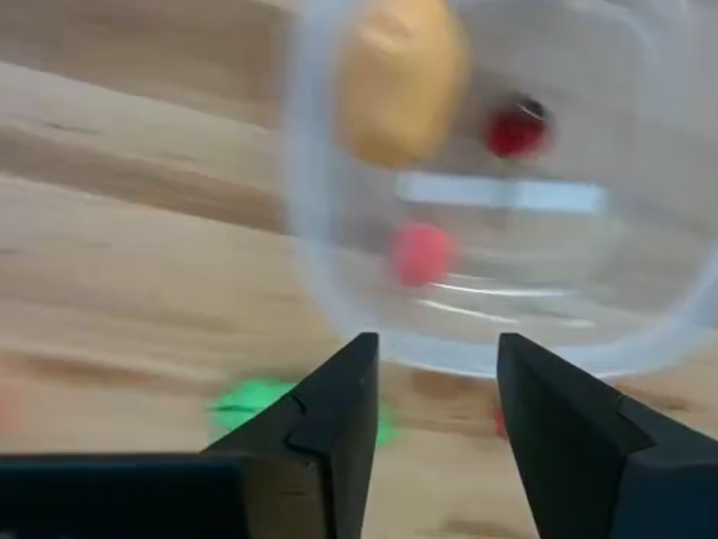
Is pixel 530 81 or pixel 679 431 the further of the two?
pixel 530 81

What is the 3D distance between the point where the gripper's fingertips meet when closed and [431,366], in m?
0.14

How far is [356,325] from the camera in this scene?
0.771 feet

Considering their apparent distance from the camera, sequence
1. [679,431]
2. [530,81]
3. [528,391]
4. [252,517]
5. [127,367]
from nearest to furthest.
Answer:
[252,517]
[679,431]
[528,391]
[530,81]
[127,367]

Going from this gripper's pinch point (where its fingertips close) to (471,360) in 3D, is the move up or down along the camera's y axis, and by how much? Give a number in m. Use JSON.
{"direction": "down", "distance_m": 0.026}

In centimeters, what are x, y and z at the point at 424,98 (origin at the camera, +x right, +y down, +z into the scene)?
(2.1, -5.4, 15.1)

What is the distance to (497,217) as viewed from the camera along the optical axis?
0.687ft

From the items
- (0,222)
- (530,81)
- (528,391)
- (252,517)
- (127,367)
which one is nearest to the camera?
(252,517)

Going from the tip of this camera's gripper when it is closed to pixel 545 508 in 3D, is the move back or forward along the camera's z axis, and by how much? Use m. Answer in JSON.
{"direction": "back", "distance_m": 0.029}

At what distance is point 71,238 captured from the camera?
0.22m

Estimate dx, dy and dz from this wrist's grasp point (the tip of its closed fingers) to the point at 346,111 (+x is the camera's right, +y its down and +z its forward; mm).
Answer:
(-24, -70, 47)

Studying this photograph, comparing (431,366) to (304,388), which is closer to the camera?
(304,388)

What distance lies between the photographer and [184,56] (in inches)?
7.37

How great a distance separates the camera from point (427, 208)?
0.683ft

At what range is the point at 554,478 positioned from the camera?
75 mm

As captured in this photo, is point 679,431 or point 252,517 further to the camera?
point 679,431

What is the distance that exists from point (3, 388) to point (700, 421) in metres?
0.37

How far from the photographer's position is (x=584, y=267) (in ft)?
0.72

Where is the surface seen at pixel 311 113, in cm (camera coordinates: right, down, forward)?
(-1.8, -6.2, 19.4)

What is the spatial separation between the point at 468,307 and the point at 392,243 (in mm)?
50

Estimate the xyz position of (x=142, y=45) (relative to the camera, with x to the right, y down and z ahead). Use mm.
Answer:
(-79, -83, 186)

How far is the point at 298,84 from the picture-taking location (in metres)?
0.19

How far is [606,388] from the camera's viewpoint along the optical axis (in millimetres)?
75

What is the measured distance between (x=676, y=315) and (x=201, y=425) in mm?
253

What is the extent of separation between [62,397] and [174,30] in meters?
0.19

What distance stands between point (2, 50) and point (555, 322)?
255mm

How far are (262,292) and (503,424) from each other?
0.15 m
